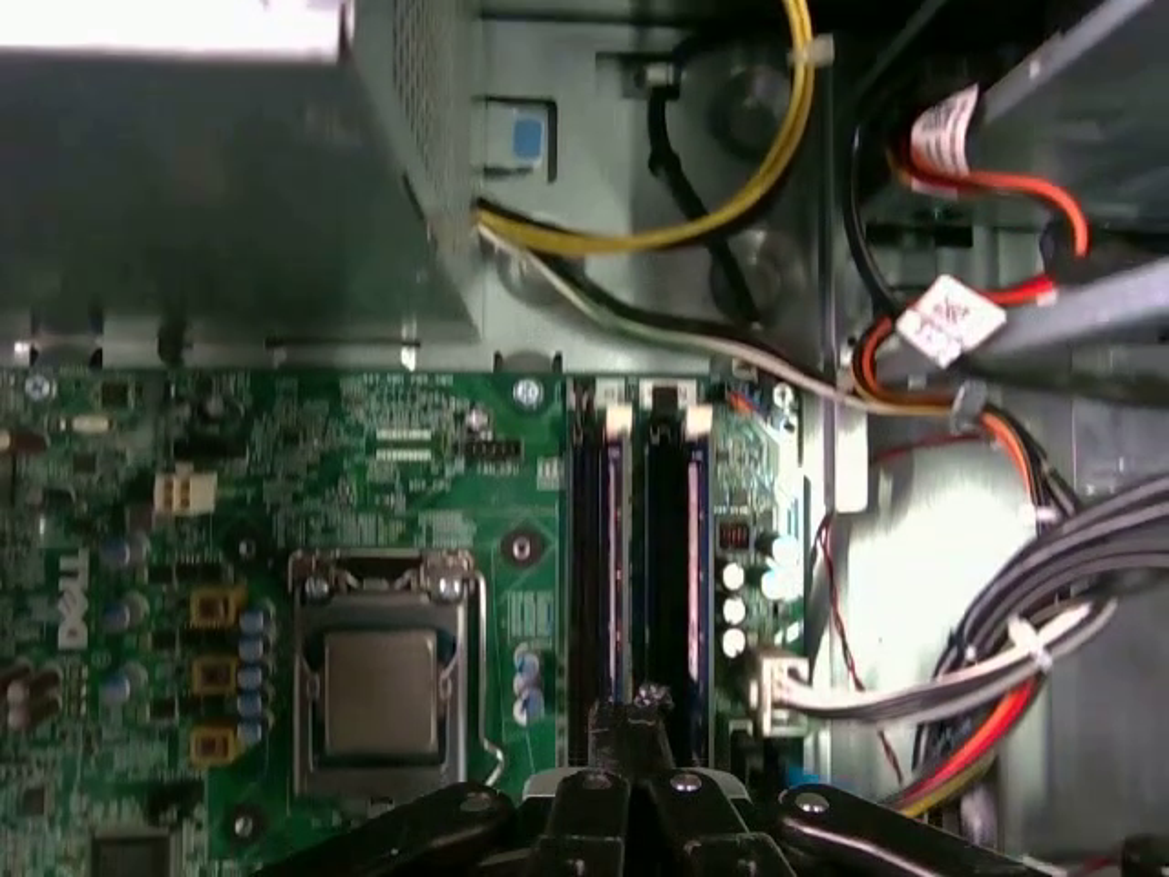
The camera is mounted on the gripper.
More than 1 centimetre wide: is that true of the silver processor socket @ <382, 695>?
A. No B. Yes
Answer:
B.
